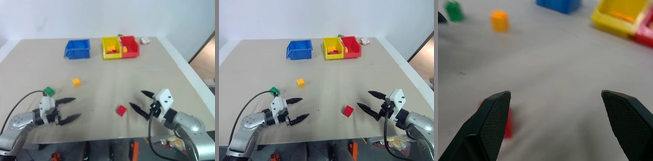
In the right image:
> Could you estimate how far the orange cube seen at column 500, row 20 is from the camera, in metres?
~0.309 metres
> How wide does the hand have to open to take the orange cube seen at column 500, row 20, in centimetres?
~4.3 centimetres
